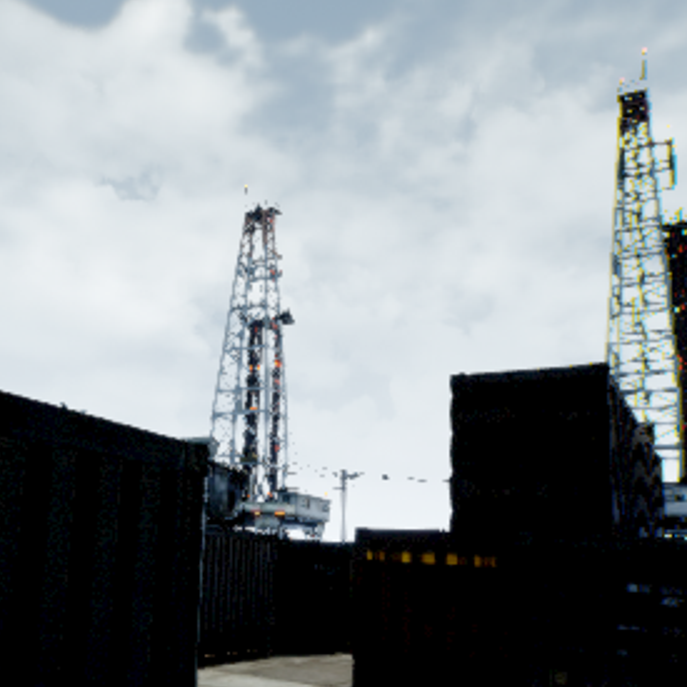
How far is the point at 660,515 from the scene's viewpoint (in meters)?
25.0

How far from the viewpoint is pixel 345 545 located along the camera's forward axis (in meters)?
22.4

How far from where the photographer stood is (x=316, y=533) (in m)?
72.1

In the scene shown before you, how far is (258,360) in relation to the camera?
245 ft

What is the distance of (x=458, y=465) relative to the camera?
15453mm

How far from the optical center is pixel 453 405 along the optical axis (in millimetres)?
15738

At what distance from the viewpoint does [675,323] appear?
5994 centimetres

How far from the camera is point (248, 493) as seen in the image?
71.1 meters
